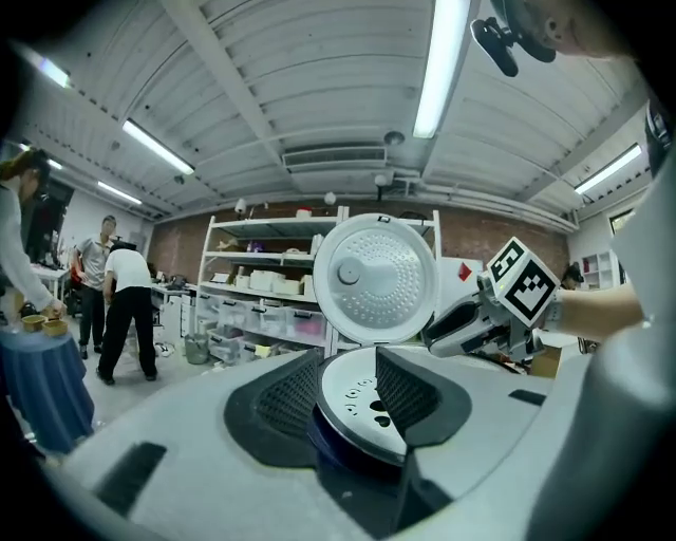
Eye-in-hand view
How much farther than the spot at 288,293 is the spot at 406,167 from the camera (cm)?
40
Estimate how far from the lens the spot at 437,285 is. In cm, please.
31
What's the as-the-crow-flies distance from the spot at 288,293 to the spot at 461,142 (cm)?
260
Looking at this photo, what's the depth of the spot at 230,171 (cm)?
211
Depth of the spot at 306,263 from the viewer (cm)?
183
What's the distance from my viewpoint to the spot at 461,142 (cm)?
132
